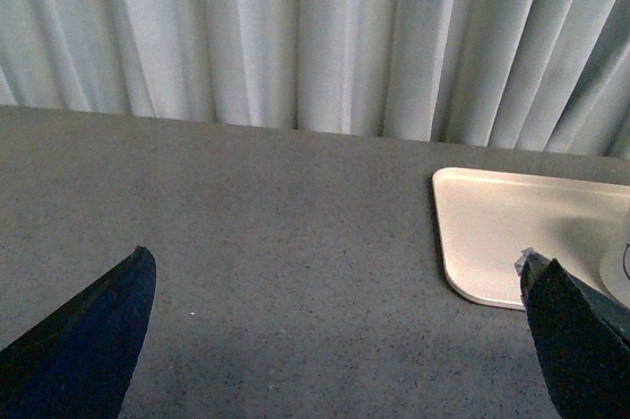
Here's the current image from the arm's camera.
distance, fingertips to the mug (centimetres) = 41.3
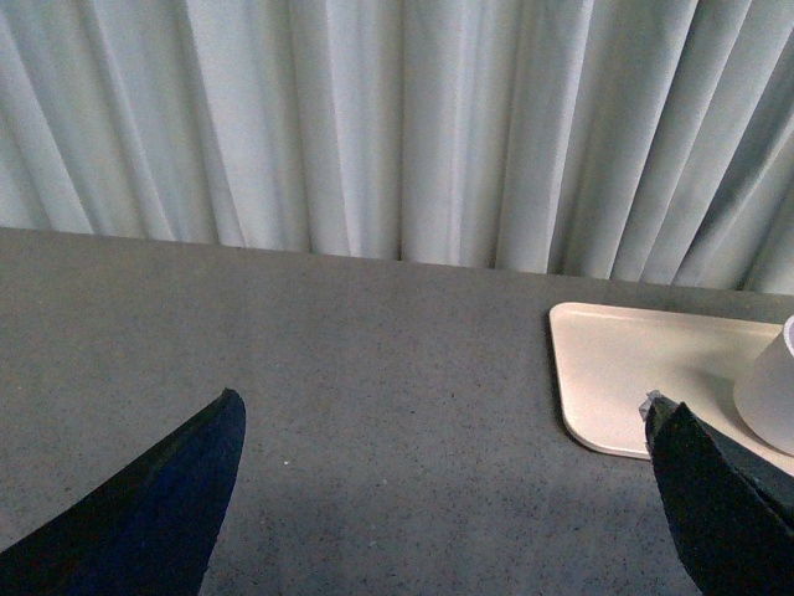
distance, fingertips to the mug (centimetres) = 41.5
